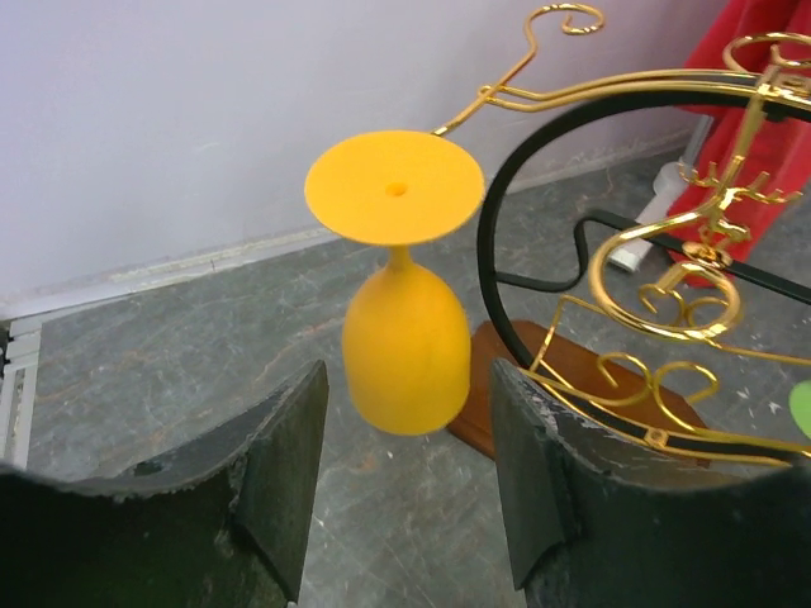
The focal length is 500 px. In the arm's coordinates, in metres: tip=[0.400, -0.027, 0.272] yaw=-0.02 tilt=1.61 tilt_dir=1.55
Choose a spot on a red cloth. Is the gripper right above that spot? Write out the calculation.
Red cloth: pixel (781, 148)
Going straight down, the gripper lands at: (428, 580)
Offset right in the picture ≈ 0.290 m
Offset up in the picture ≈ 0.260 m
Picture right, in the arm's axes = (cos(yaw), sin(yaw)) = (cos(-0.02), sin(-0.02)) = (1.000, -0.020)
Picture up, in the arm's axes = (-sin(yaw), cos(yaw)) = (0.020, 1.000)
Move = offset right × picture right + offset up × picture up = 0.290 × (1.000, -0.020) + 0.260 × (0.020, 1.000) = (0.295, 0.254) m
New position = tip + move = (0.400, -0.027) + (0.295, 0.254) = (0.695, 0.227) m
Distance to move = √(0.295² + 0.254²) = 0.389 m
Lined up (within 0.02 m)? 0.389 ≥ 0.02, so no
